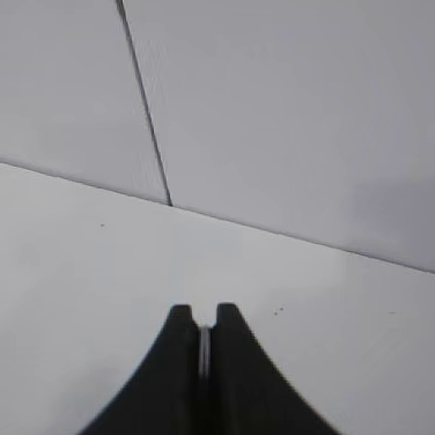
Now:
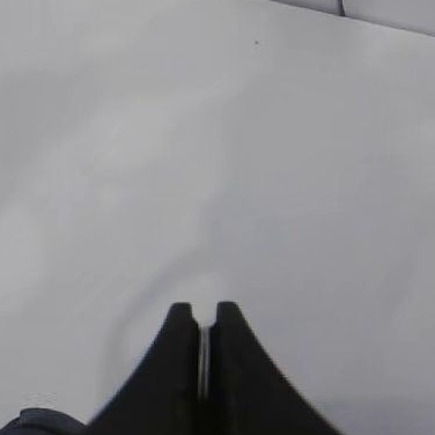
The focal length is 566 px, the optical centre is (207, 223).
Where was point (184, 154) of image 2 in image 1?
[48, 326]
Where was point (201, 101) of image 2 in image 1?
[60, 280]
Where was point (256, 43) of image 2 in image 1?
[103, 231]
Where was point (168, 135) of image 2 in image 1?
[31, 311]
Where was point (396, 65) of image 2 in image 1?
[213, 247]
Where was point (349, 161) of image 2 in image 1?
hidden
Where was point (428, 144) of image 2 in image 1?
[243, 305]
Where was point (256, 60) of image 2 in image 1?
[104, 245]
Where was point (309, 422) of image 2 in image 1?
on the gripper
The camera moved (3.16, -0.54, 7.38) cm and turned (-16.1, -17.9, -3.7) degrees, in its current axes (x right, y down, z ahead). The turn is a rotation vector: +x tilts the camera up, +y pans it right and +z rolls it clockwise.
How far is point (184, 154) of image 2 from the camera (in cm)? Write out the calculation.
Match in image 1: (48, 326)
Lens distortion: small
Without the rotation = (48, 326) rotated by (16.1, 17.9, 3.7) degrees = (230, 159)
Disparity in x = 230 - 184 = 46 px
Pixels from centre = 230 - 207 = 23 px
Depth = (focal length × move right - pixels from centre × move ahead) / disparity = (566 × 3.16 - 23 × 7.38) / 46 = (1788.56 - 169.74) / 46 = 1618.82 / 46 = 35.2 cm
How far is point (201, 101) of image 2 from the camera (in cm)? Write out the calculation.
Match in image 1: (60, 280)
Lens distortion: small
Without the rotation = (60, 280) rotated by (16.1, 17.9, 3.7) degrees = (242, 115)
Disparity in x = 242 - 201 = 41 px
Pixels from centre = 242 - 207 = 35 px
Depth = (focal length × move right - pixels from centre × move ahead) / disparity = (566 × 3.16 - 35 × 7.38) / 41 = (1788.56 - 258.3) / 41 = 1530.26 / 41 = 37.3 cm
